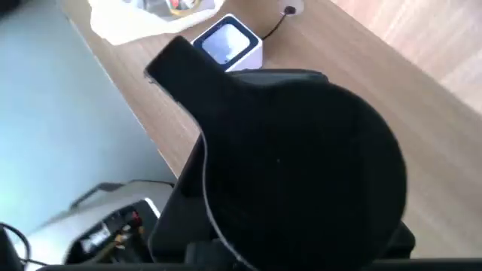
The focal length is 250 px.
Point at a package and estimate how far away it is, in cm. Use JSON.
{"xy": [126, 19], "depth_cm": 47.2}
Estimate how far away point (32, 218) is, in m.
1.164
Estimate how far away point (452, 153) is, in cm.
43.8
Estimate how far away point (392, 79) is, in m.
0.494
